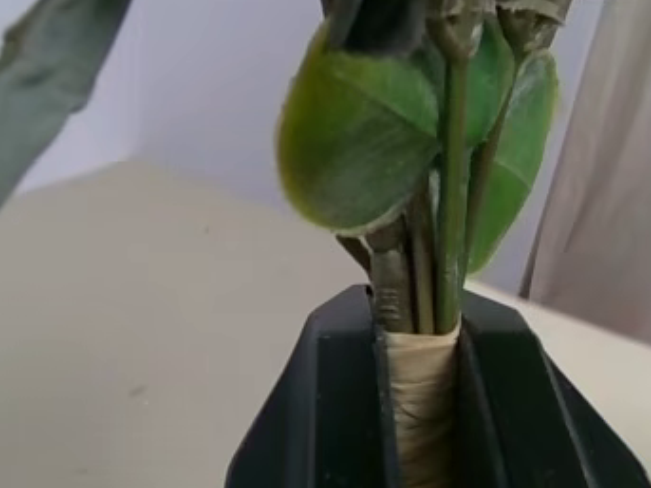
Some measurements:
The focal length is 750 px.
From this vantage point, how far off is point (612, 143)?
Answer: 1079 millimetres
Does the taped stems at (424, 405) sit beyond the 33 millimetres mark from the camera? Reply YES or NO.
Answer: YES
How far from the camera would you say point (513, 464) is?
Answer: 65 millimetres
